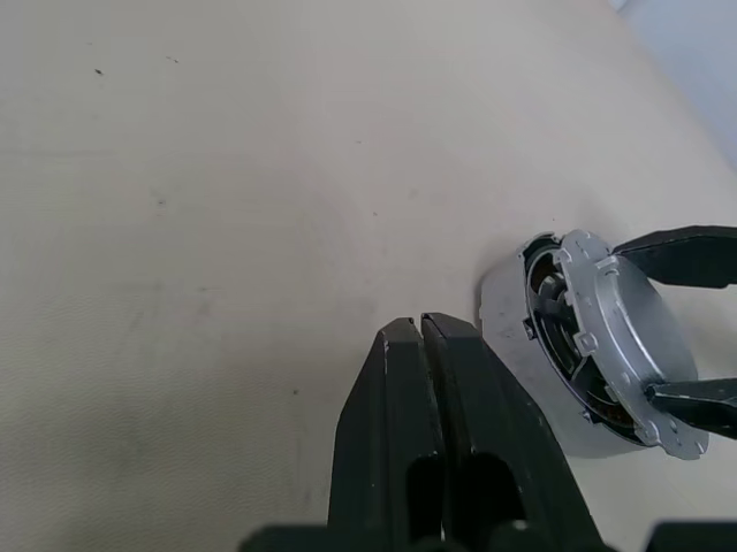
[INFO] the motor housing at [513, 316] depth estimate: 0.16 m.
[INFO] distance from camera to pixel [350, 291]: 0.15 m.
[INFO] pixel [340, 429] range from camera: 0.07 m.
[INFO] pixel [31, 415] z distance from camera: 0.09 m.
[INFO] pixel [454, 501] distance from viewpoint: 0.06 m.
[INFO] pixel [393, 250] distance to camera: 0.17 m.
[INFO] d(pixel [31, 415], the motor housing at [513, 316]): 0.14 m.
